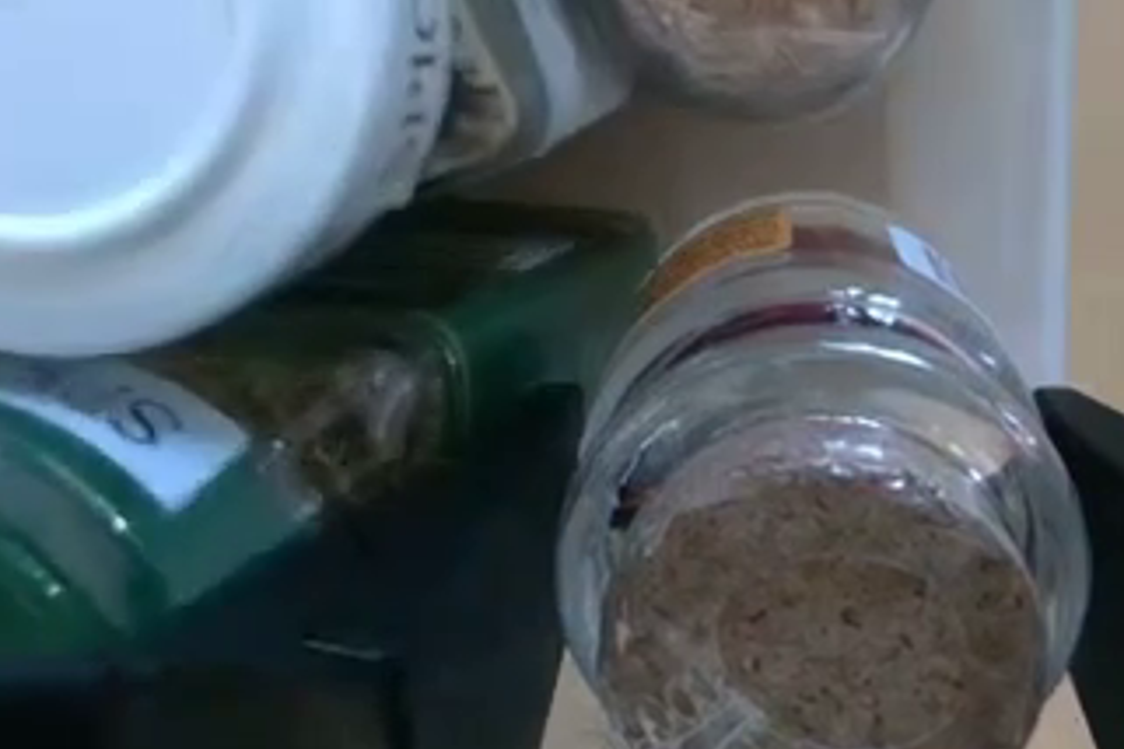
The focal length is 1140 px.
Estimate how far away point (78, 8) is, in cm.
6.0
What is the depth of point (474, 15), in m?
0.090
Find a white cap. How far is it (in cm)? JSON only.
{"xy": [61, 47], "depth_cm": 6.1}
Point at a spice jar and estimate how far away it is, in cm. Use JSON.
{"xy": [821, 526], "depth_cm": 7.4}
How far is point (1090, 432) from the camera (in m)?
0.094
